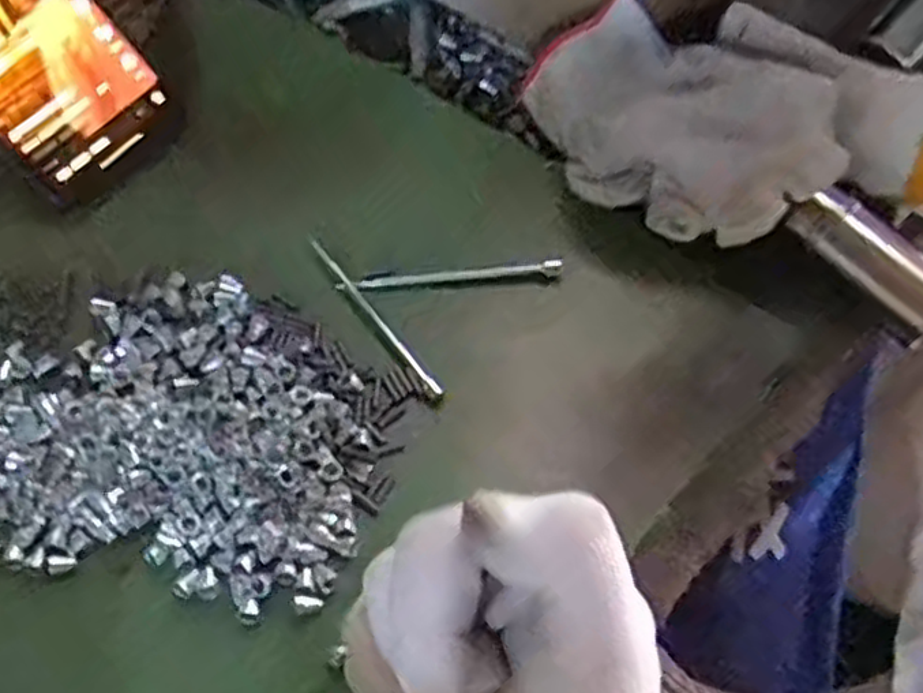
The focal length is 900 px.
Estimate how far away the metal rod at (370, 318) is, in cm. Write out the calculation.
Endpoints: (309, 239), (440, 401)
Actual span ≈ 8.2 cm
Span in the image = sqrt((440 - 309)^2 + (401 - 239)^2) = 208 px
Distance = focal length * actual span / span in the image = 900 * 8.2 / 208 = 35.5 cm
